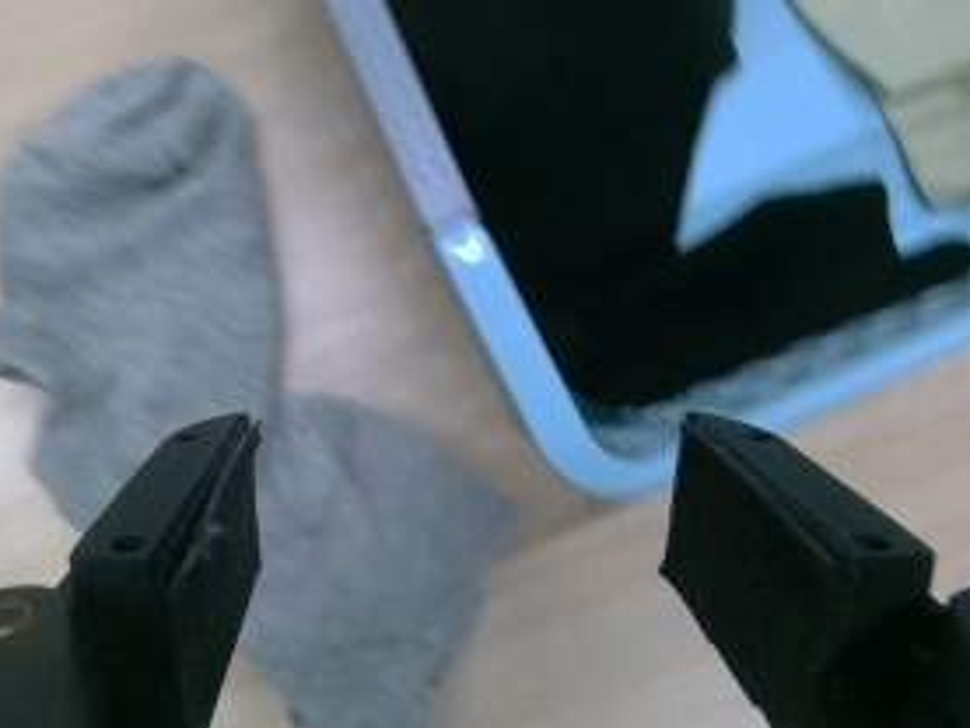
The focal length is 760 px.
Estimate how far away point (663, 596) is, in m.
0.243
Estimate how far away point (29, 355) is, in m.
0.229
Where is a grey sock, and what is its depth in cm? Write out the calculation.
Location: (176, 330)
Edge pixels: (34, 130), (427, 722)
Apparent size = √((427 - 34)² + (722 - 130)²) = 711 px
True size ≈ 21.6 cm
Depth = focal length × true size / apparent size = 760 × 21.6 / 711 = 23.1 cm
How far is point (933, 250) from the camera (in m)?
0.205
